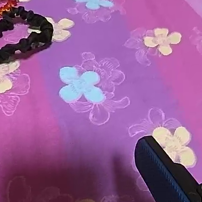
Q: Not the pixel distance, the real one: how far is the spot at column 11, row 90 from the spot at column 132, row 166 (centimeters)? Round it.
A: ~11 cm
Q: Give me the range from the camera to the spot at column 132, row 166. (Unit: centimeters) Round it.
A: ~16 cm
Q: what depth is the spot at column 116, row 19 at
(Unit: centimeters) Round it.
A: ~25 cm
Q: Estimate the camera's range to the spot at column 135, row 103. (Unit: centimeters) Round it.
A: ~19 cm
Q: How far back is the spot at column 145, row 93 relative to the spot at column 11, row 90, as seen by the camera (centimeters)? Round it.
A: ~3 cm
Q: At what distance from the camera does the spot at column 146, row 75 appear (centimeters)? Round it.
A: ~21 cm
